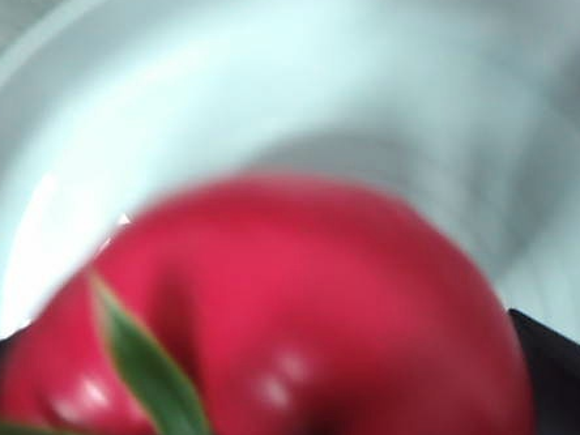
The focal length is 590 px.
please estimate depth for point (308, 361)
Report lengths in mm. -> about 69 millimetres
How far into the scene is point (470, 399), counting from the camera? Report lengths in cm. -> about 7.4 centimetres
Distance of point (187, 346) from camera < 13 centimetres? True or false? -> true
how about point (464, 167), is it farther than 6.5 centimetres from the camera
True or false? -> true
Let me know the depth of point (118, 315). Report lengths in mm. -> about 69 millimetres
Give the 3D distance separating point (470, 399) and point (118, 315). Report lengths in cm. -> about 4.4 centimetres
